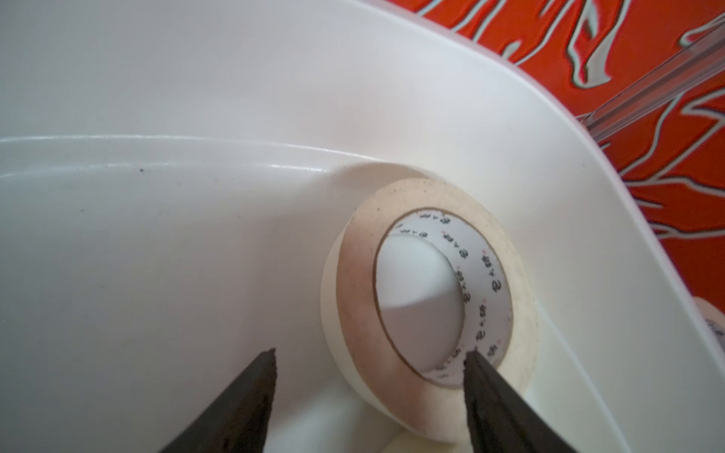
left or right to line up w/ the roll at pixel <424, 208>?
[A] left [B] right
[B]
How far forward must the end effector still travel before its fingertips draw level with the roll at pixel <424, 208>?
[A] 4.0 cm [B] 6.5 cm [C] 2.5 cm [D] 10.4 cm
[B]
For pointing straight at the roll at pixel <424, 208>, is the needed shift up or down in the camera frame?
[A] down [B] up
[B]
